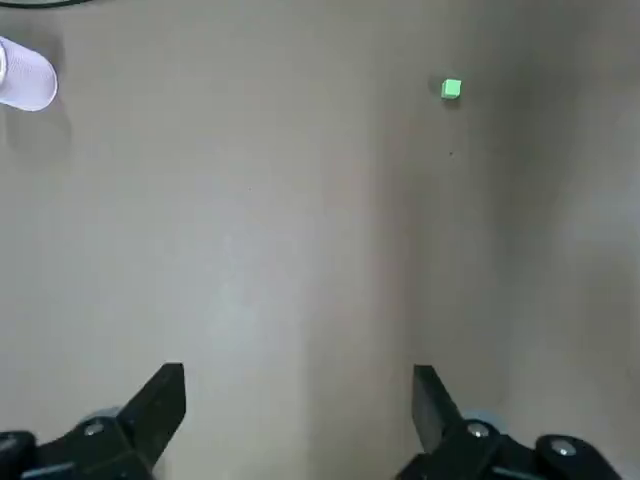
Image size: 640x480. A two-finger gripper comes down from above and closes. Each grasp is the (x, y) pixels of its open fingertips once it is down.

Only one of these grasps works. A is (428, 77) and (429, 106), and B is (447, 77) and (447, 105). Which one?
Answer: B

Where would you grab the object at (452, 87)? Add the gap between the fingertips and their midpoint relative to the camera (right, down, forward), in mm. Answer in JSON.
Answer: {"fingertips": [[448, 76], [448, 105]], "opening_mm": 39, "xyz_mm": [178, -217, 542]}

